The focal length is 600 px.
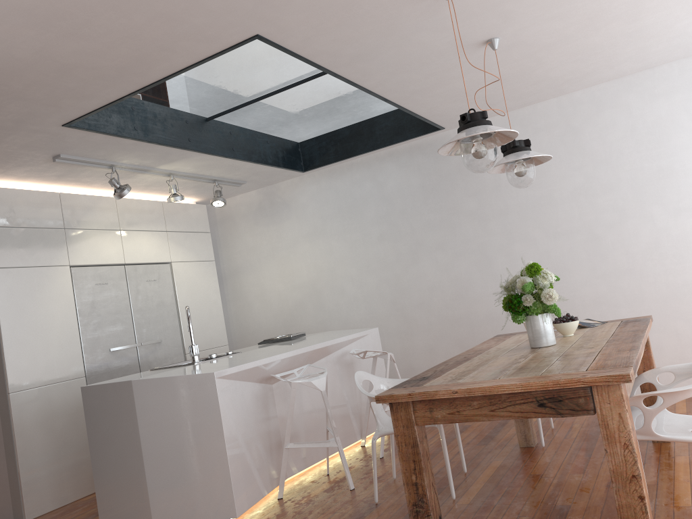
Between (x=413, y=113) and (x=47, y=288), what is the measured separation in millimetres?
3189

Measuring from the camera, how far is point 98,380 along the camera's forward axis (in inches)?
195

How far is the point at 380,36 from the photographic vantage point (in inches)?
127

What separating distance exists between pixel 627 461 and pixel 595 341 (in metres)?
0.96

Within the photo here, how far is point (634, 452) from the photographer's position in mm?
2025

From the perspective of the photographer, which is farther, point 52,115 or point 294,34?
point 52,115

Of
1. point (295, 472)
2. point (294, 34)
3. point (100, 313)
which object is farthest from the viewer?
point (100, 313)

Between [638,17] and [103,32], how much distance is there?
3015 mm

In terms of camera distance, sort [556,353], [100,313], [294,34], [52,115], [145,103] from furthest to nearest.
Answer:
[100,313] > [145,103] > [52,115] > [294,34] > [556,353]

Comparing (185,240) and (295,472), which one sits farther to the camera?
(185,240)

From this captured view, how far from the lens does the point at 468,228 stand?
5359 mm

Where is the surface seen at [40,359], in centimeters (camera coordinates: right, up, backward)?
(-232, -76, -455)

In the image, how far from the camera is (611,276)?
4.80m

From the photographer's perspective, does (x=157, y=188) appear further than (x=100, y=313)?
Yes

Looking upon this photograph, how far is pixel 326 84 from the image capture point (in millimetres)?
4602

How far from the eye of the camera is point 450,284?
5.45 m

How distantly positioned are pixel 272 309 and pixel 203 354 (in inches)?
33.8

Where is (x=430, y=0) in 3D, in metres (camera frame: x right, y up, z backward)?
(0.41, 1.26, -2.92)

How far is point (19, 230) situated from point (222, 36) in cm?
268

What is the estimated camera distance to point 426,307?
5570mm

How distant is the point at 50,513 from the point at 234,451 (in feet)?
6.29

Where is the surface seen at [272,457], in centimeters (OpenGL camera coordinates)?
(-47, -126, -383)

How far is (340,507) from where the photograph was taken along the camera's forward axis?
3.38 meters
